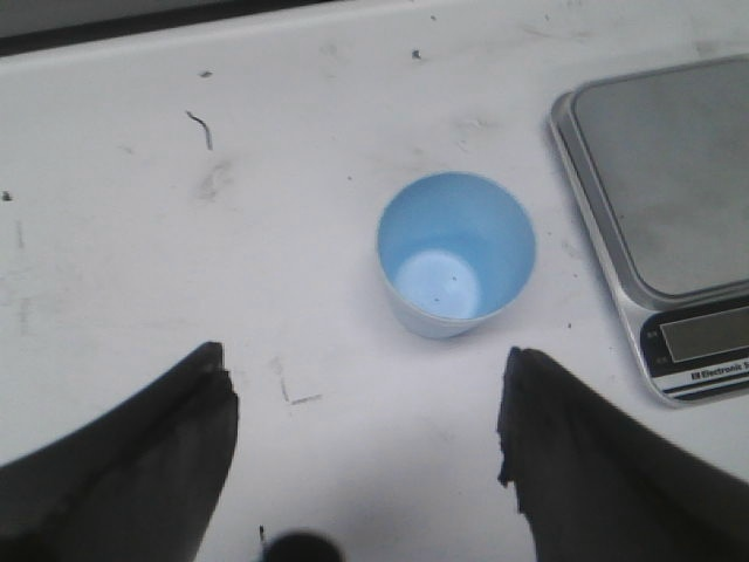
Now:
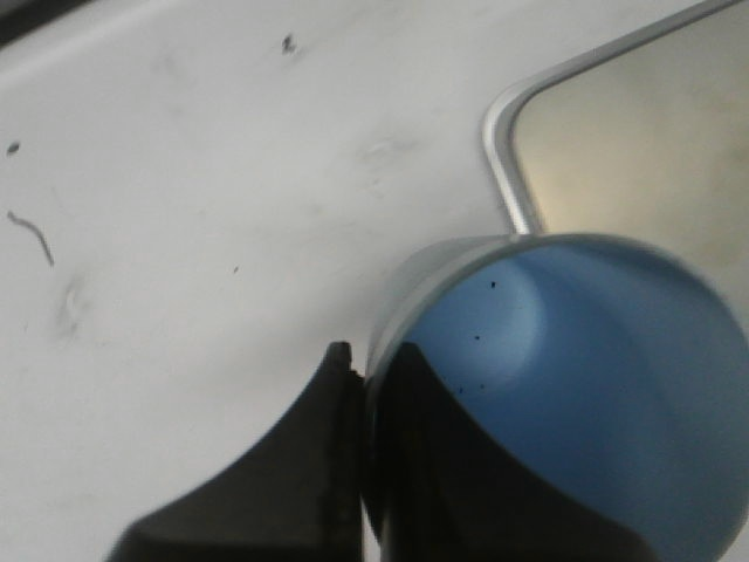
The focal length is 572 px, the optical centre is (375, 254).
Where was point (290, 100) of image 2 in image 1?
[412, 83]
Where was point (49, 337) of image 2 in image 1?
[191, 198]
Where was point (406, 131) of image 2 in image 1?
[490, 116]
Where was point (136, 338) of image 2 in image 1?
[259, 211]
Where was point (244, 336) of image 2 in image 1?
[344, 225]
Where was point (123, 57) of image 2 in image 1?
[302, 38]
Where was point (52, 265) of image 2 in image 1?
[209, 150]
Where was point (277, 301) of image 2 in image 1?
[375, 206]
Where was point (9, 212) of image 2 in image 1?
[187, 111]
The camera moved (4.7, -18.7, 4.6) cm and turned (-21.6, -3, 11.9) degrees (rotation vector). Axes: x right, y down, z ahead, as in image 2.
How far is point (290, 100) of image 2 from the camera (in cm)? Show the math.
Match in image 1: (412, 83)
Lens distortion: small
With the camera's turn undone = (412, 83) rotated by (21.6, 3, -11.9) degrees = (384, -205)
Disparity in y = -205 - 100 = -305 px
Pixels from centre = -205 - 254 = -459 px
Depth = (focal length * move down - pixels from centre * move ahead) / disparity = (572 * (-18.7) - (-459) * 4.6) / (-305) = (-10696.4 - (-2111.4)) / (-305) = -8585 / (-305) = 28.1 cm
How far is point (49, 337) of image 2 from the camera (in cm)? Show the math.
Match in image 1: (191, 198)
Lens distortion: small
With the camera's turn undone = (191, 198) rotated by (21.6, 3, -11.9) degrees = (175, 7)
Disparity in y = 7 - 337 = -330 px
Pixels from centre = 7 - 254 = -247 px
Depth = (focal length * move down - pixels from centre * move ahead) / disparity = (572 * (-18.7) - (-247) * 4.6) / (-330) = (-10696.4 - (-1136.2)) / (-330) = -9560.2 / (-330) = 29.0 cm
